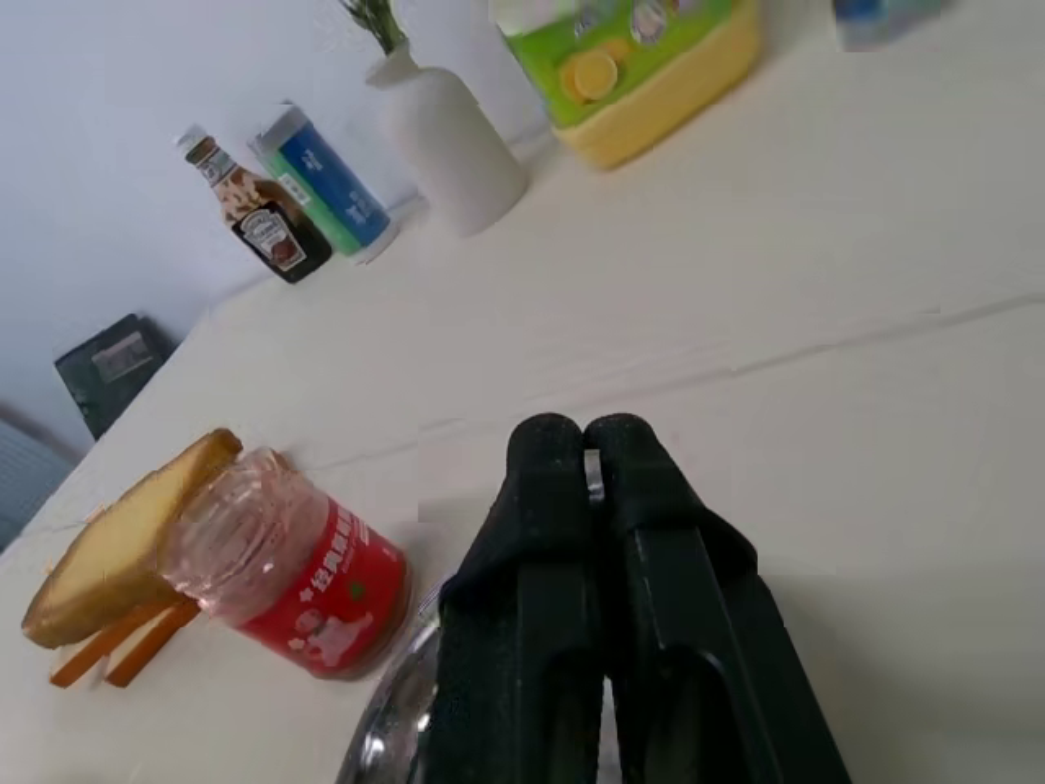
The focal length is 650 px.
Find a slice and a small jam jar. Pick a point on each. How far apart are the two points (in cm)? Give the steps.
Slice: pixel (106, 575), depth ≈ 34.7 cm
Small jam jar: pixel (281, 564), depth ≈ 22.1 cm
Gap in the image plane ≈ 14.7 cm
Depth gap = 34.7 - 22.1 = 12.6 cm
Distance = sqrt(gap in the image plane^2 + depth gap^2) = sqrt(14.7^2 + 12.6^2) = 19.4 cm
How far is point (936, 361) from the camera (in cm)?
20.1
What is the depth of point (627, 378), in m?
0.28
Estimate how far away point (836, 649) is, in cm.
15.8
